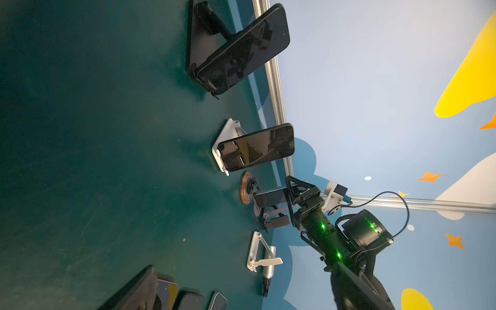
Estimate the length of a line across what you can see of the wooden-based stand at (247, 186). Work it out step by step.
True span ≈ 9.0 cm
Edges: (245, 204), (249, 172)
Span in pixels = √((249 - 245)² + (204 - 172)²) = 32 px
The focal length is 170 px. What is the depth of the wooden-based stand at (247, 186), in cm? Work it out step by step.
Distance from the camera = focal length · true span / span in pixels = 170 · 9.0 / 32 = 47.8 cm
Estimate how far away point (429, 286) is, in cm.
66.5
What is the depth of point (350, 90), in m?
0.497
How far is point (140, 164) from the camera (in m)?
0.208
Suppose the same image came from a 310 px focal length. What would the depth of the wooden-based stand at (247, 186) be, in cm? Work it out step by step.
Distance from the camera = focal length · true span / span in pixels = 310 · 9.0 / 32 = 87.2 cm
